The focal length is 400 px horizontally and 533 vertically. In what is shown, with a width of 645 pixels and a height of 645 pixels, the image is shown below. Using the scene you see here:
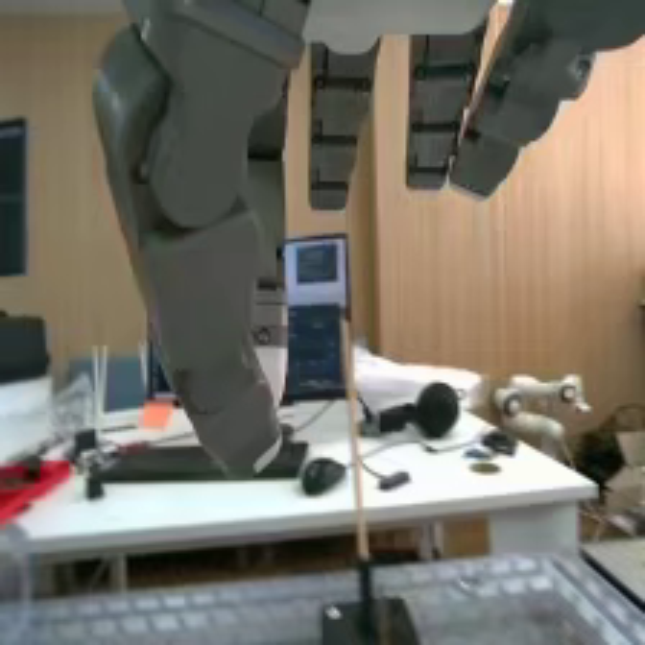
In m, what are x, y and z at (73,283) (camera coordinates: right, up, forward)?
(-1.645, 0.185, 2.542)

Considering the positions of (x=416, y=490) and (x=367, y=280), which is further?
(x=367, y=280)

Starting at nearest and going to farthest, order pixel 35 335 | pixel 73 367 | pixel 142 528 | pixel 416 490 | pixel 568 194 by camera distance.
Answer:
1. pixel 142 528
2. pixel 416 490
3. pixel 35 335
4. pixel 73 367
5. pixel 568 194

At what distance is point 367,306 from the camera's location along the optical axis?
106.22 inches

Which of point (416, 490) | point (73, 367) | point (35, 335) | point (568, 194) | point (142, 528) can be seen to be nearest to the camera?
point (142, 528)

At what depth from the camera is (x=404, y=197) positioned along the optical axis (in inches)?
99.64

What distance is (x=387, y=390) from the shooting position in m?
1.06

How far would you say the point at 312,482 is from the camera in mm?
700

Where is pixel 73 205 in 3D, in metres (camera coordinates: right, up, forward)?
(-1.653, 0.568, 2.553)

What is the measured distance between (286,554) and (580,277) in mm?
2348

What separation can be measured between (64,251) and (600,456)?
3649 mm

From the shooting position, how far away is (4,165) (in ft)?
3.42

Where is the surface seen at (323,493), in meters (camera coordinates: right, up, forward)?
(-0.005, -0.231, 0.700)

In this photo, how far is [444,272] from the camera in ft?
8.37

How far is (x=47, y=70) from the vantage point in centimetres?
253.5

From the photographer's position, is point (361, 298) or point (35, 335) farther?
point (361, 298)

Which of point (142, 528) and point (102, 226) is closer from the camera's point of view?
point (142, 528)

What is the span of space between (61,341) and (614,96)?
155.22 inches

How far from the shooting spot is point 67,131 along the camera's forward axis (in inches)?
100.49

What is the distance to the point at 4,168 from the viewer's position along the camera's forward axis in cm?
104.1

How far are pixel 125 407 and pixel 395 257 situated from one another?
1792mm

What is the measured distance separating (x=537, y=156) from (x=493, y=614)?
2885 mm

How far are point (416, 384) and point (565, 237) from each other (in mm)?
2206
